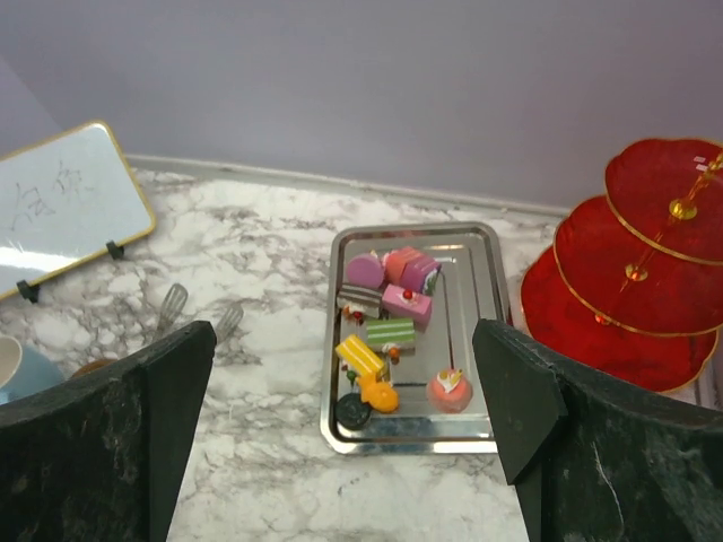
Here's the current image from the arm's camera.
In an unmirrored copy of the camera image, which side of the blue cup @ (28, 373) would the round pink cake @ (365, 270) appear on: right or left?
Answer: right
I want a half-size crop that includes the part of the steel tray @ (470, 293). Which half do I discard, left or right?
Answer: left
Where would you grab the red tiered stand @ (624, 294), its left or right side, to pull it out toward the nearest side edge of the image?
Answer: right
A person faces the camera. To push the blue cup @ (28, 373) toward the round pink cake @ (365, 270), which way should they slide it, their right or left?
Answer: left
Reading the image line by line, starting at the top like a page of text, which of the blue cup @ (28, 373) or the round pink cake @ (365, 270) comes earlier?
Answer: the round pink cake
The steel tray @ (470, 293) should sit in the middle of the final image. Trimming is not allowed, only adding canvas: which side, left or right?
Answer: right
